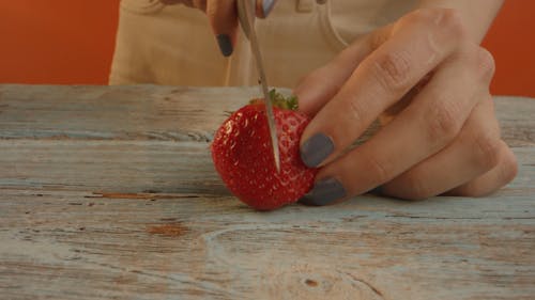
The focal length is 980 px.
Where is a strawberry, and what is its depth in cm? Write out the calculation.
Location: (257, 154)
Endpoints: (257, 99), (269, 209)
Size in the image = √((269 - 257)² + (209 - 99)²) = 111 px
Real size ≈ 4.0 cm
Distance = focal length · real size / size in the image = 980 · 4.0 / 111 = 35.3 cm
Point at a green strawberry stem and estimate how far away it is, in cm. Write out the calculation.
Location: (280, 100)
Endpoints: (250, 100), (297, 103)
Size in the image = √((297 - 250)² + (103 - 100)²) = 47 px
Real size ≈ 1.8 cm
Distance = focal length · real size / size in the image = 980 · 1.8 / 47 = 37.5 cm
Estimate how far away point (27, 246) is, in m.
0.325
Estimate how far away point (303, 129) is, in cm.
36.0
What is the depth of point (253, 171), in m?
0.354
